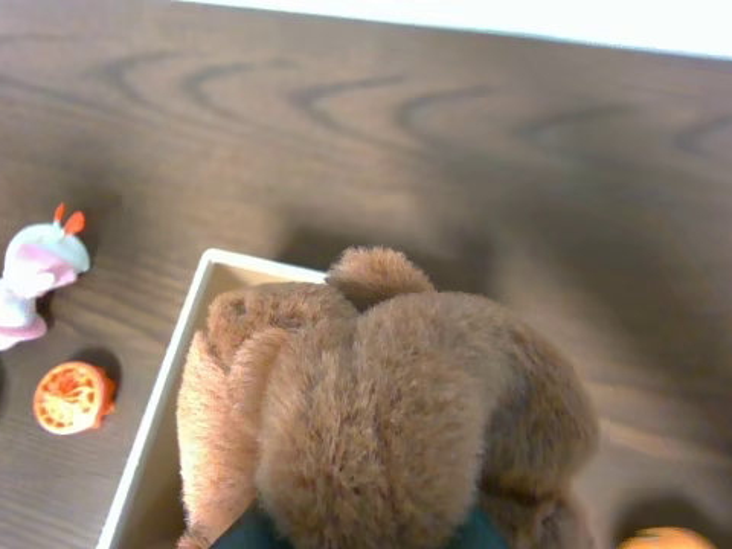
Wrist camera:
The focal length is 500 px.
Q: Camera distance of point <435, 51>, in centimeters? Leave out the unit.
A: 45.3
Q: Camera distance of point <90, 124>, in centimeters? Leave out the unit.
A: 45.8
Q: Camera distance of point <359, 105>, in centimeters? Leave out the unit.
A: 44.2
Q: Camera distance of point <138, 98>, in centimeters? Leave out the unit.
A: 46.2
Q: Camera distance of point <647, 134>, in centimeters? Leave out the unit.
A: 41.4
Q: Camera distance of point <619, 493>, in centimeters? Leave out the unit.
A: 33.9
